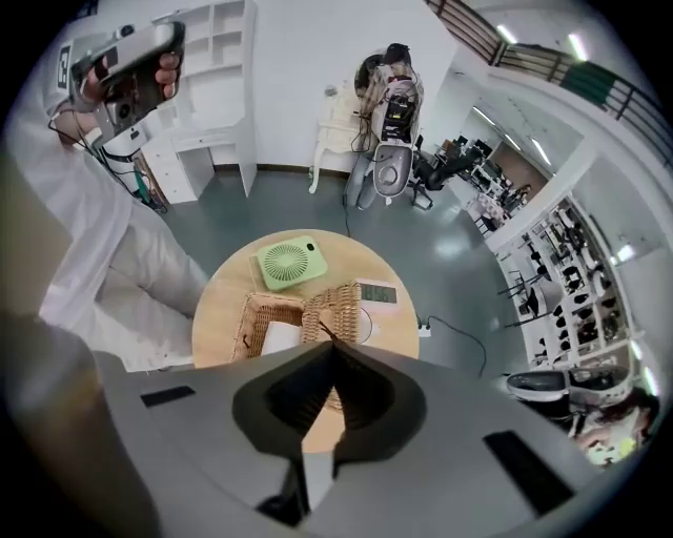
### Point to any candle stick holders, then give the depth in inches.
can't see any candle stick holders

### Point to a small display, then give the depth in inches.
(379, 293), 15.1 in

